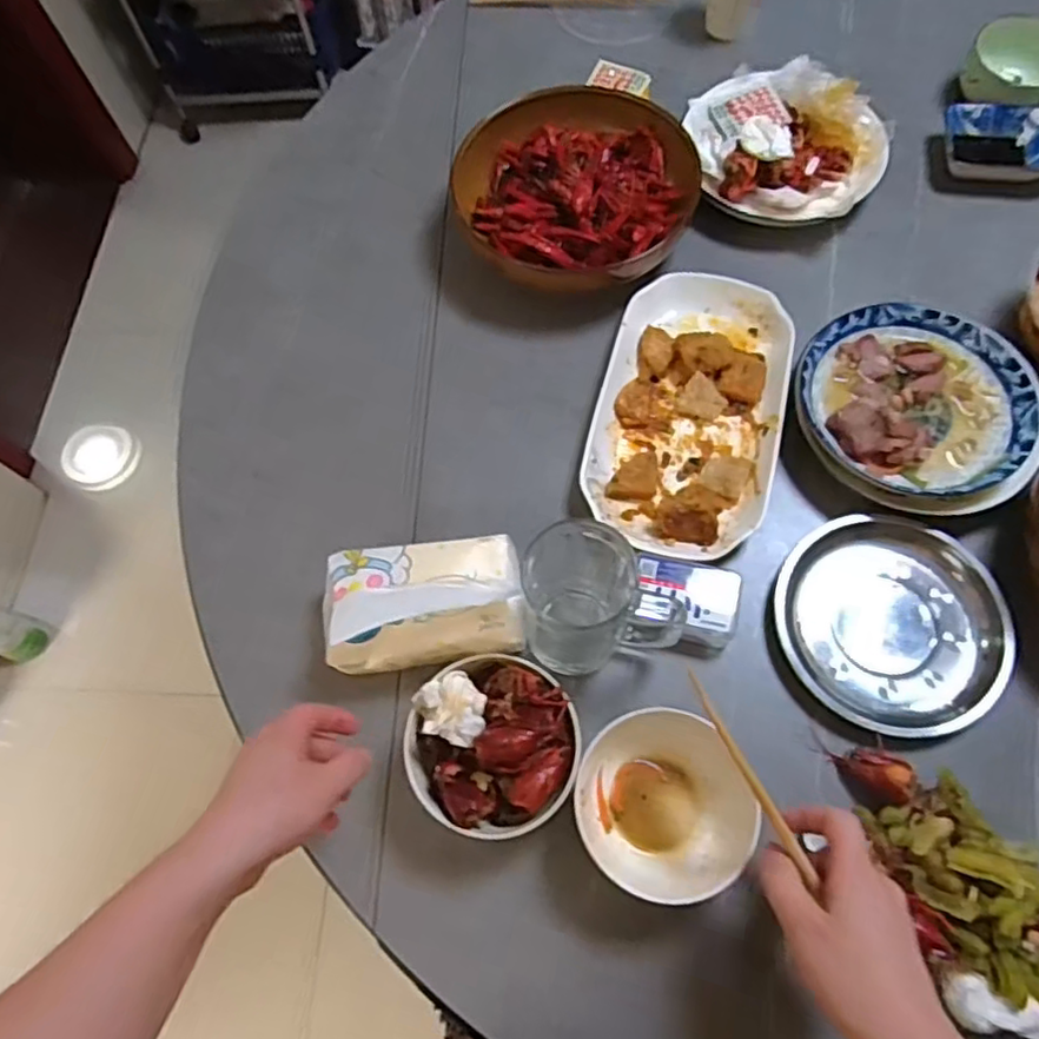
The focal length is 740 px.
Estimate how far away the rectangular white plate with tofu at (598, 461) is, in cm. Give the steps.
Edges: (725, 276), (660, 555)
True span ≈ 24.6 cm
Apparent span = sqrt((725 - 660)^2 + (555 - 276)^2) = 286 px
Distance from the camera = focal length * true span / apparent span = 740 * 24.6 / 286 = 63.7 cm
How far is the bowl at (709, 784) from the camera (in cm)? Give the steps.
Edges: (667, 708), (667, 906)
True span ≈ 13.7 cm
Apparent span = 906 - 708 = 198 px
Distance from the camera = focal length * true span / apparent span = 740 * 13.7 / 198 = 51.2 cm
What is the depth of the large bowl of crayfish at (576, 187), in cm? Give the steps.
Edges: (449, 187), (700, 187)
True span ≈ 24.3 cm
Apparent span = 700 - 449 = 251 px
Distance from the camera = focal length * true span / apparent span = 740 * 24.3 / 251 = 71.6 cm
